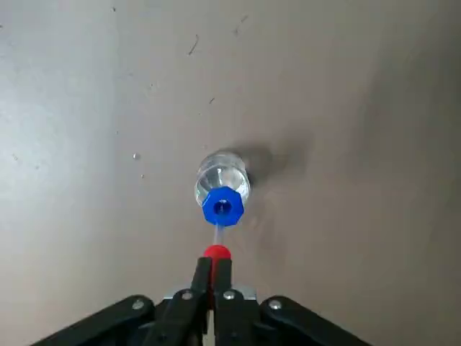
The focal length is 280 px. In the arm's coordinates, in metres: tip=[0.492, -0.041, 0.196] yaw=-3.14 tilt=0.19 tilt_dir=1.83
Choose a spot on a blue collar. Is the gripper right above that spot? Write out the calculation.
Blue collar: pixel (221, 206)
Going straight down, the gripper lands at: (216, 207)
Error right in the image ≈ 0.004 m
Error up in the image ≈ -0.002 m
Image right, in the arm's axes = (cos(yaw), sin(yaw)) = (cos(-3.14), sin(-3.14)) = (-1.000, -0.002)
Image up, in the arm's axes = (-sin(yaw), cos(yaw)) = (0.002, -1.000)
Move = error right × image right + error up × image up = 0.004 × (-1.000, -0.002) + (-0.002) × (0.002, -1.000) = (-0.004, 0.002) m
New position = tip + move = (0.492, -0.041) + (-0.004, 0.002) = (0.488, -0.039) m
Length of the move = √((-0.004)² + 0.002²) = 0.004 m
Lined up (within 0.02 m)? 0.004 < 0.02, so yes
